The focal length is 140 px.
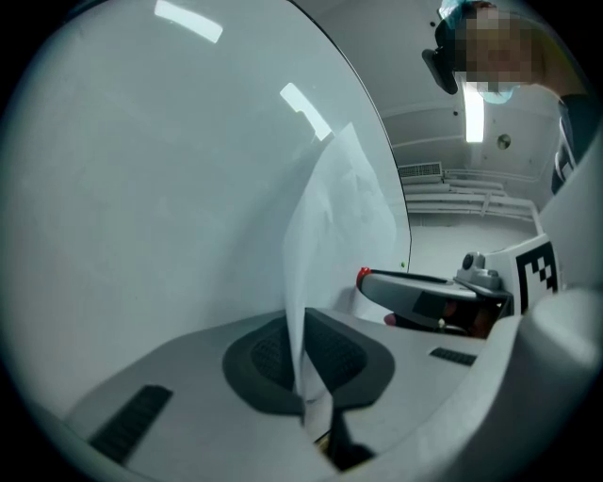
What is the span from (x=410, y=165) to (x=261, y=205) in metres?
2.200

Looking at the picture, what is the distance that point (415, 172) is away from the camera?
1.454m

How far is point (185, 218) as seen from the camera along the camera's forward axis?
5.0 cm

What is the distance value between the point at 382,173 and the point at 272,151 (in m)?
0.284

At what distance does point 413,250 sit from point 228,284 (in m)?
2.427

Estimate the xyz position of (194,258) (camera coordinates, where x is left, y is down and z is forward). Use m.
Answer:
(0.047, 0.008, 0.053)

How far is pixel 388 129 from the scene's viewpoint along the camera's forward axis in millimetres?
1451

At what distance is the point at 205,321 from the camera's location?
0.064 meters

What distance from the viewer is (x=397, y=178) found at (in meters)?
0.414

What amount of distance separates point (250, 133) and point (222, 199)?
0.043 metres

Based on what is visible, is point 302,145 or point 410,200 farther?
point 410,200

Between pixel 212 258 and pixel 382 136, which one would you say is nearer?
pixel 212 258

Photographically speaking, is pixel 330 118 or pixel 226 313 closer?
pixel 226 313

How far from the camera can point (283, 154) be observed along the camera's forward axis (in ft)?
0.336

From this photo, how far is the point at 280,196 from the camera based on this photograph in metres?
0.102

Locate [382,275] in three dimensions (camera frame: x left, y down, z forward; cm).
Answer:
(-7.4, 3.3, 12.0)

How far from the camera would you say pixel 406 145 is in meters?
1.409
